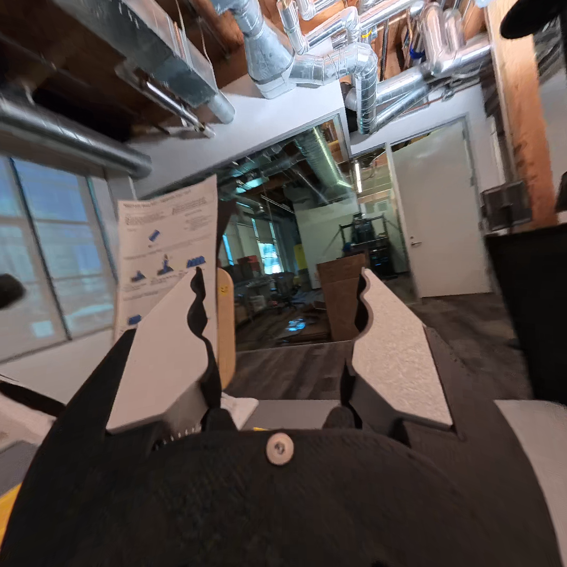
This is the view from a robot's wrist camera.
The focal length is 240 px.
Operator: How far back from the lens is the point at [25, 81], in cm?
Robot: The depth is 211.5 cm.
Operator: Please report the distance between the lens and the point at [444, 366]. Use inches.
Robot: Around 2.8 in.
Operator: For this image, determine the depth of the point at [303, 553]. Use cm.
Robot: Depth: 3.8 cm.
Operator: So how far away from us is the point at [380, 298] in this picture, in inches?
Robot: The camera is 4.0 in from the point at [380, 298].
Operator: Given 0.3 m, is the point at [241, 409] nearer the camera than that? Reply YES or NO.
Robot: NO
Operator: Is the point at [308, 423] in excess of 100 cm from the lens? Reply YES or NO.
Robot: NO
